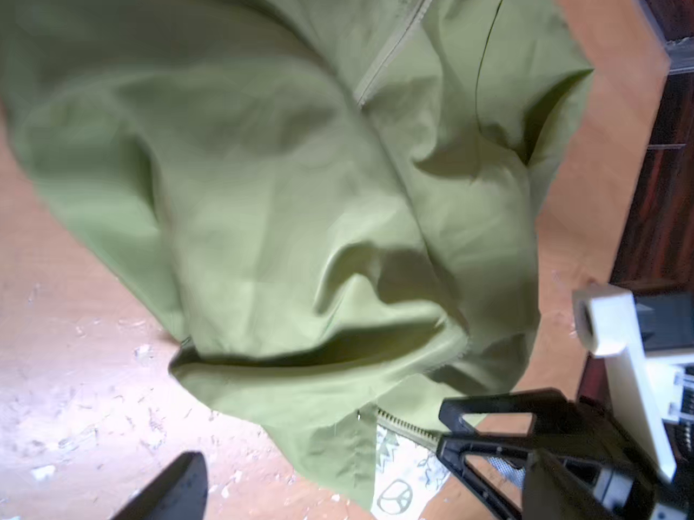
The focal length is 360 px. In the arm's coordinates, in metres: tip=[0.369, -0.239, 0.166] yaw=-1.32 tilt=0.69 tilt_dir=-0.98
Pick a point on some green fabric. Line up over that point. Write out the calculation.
Green fabric: pixel (298, 169)
Going straight down, the gripper lands at: (211, 326)
Error right in the picture ≈ 0.036 m
Error up in the picture ≈ 0.071 m
Picture right, in the arm's axes = (cos(yaw), sin(yaw)) = (cos(-1.32), sin(-1.32)) = (0.248, -0.969)
Picture up, in the arm's axes = (-sin(yaw), cos(yaw)) = (0.969, 0.248)
Move = error right · picture right + error up · picture up = 0.036 · (0.248, -0.969) + 0.071 · (0.969, 0.248) = (0.078, -0.017) m
Target = tip + move = (0.369, -0.239) + (0.078, -0.017) = (0.447, -0.256) m
Length of the move = √(0.078² + (-0.017)²) = 0.080 m
Already lined up (within 0.02 m)? 0.080 ≥ 0.02, so no
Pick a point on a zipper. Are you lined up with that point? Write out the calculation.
Zipper: pixel (417, 11)
Going straight down, the gripper lands at: (211, 326)
Error right in the picture ≈ 0.125 m
Error up in the picture ≈ 0.153 m
Picture right, in the arm's axes = (cos(yaw), sin(yaw)) = (cos(-1.32), sin(-1.32)) = (0.248, -0.969)
Picture up, in the arm's axes = (-sin(yaw), cos(yaw)) = (0.969, 0.248)
Move = error right · picture right + error up · picture up = 0.125 · (0.248, -0.969) + 0.153 · (0.969, 0.248) = (0.179, -0.083) m
Target = tip + move = (0.369, -0.239) + (0.179, -0.083) = (0.548, -0.322) m
Length of the move = √(0.179² + (-0.083)²) = 0.197 m
Lined up (within 0.02 m)? 0.197 ≥ 0.02, so no
